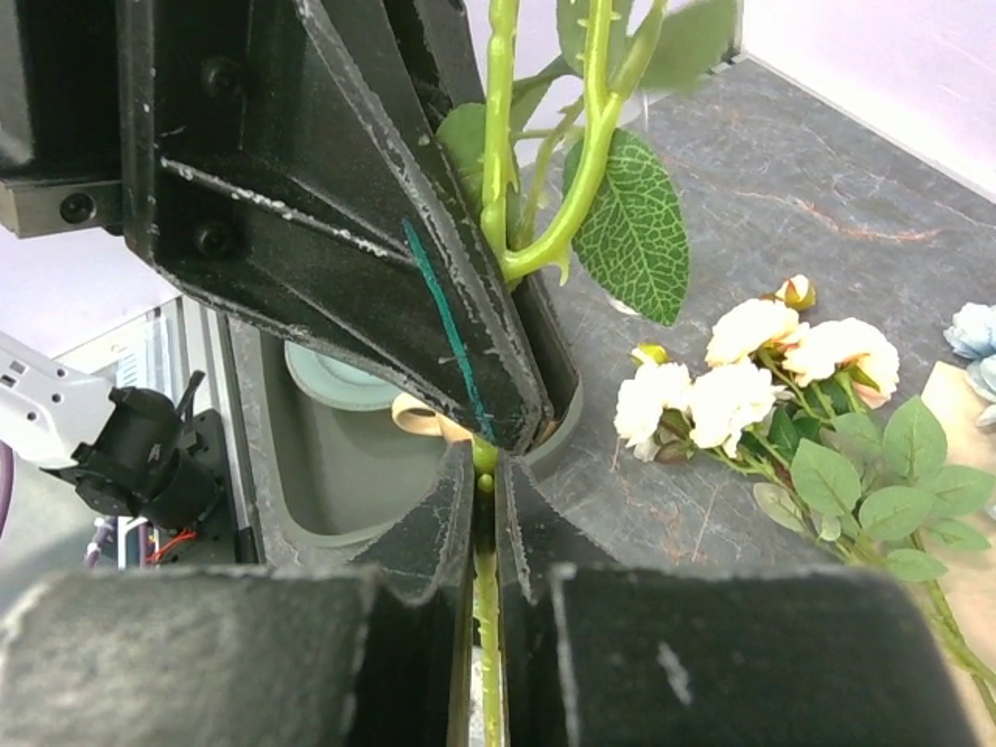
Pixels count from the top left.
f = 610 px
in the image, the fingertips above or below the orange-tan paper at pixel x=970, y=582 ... above
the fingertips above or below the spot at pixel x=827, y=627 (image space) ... above
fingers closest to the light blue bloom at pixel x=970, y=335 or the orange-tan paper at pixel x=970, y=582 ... orange-tan paper
